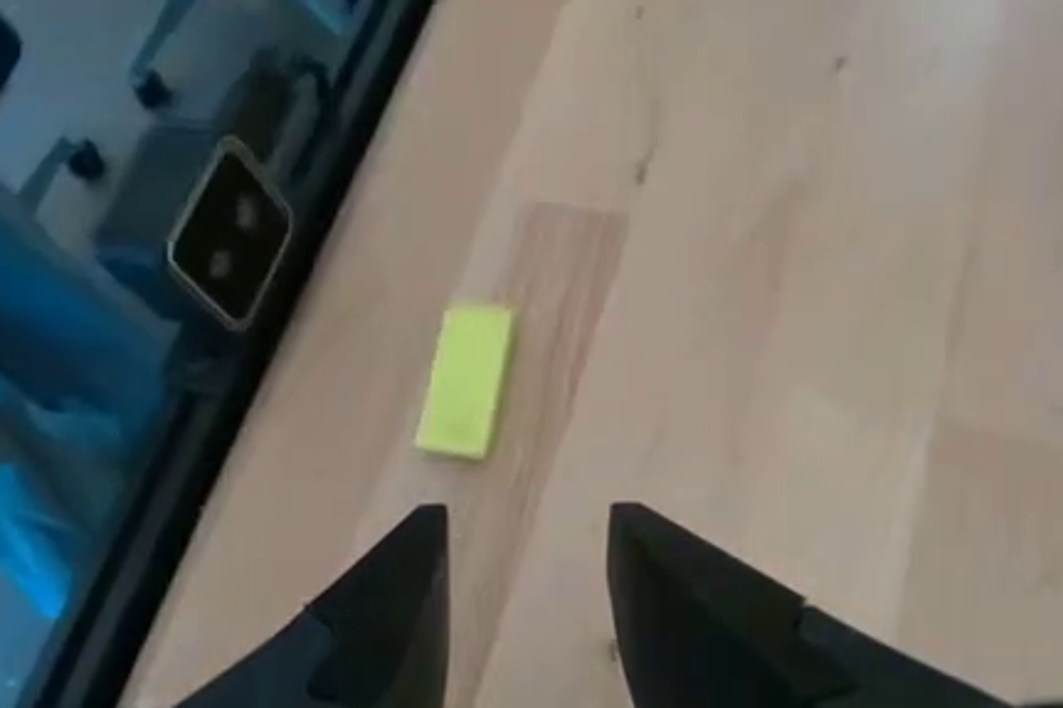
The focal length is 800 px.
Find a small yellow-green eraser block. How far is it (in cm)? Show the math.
Position in the image: (479, 324)
Opposite edges: (433, 371), (500, 386)
Size in pixels = √((500 - 433)² + (386 - 371)²) = 69 px
True size ≈ 2.1 cm
Distance = focal length · true size / size in pixels = 800 · 2.1 / 69 = 24.3 cm
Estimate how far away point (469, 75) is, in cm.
28.3
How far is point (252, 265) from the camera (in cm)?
23.8
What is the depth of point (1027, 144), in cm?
23.4
